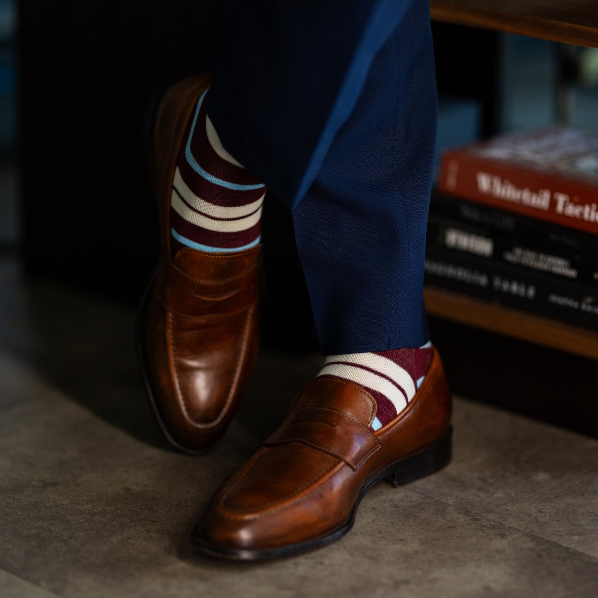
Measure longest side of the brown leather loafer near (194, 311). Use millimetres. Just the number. 281
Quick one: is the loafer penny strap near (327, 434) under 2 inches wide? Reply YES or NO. YES
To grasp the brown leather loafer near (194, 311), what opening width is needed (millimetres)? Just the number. 88
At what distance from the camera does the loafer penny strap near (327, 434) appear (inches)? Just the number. 38.0
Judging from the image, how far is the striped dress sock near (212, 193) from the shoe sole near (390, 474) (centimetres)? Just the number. 24.7
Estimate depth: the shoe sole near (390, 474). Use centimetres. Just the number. 103.1
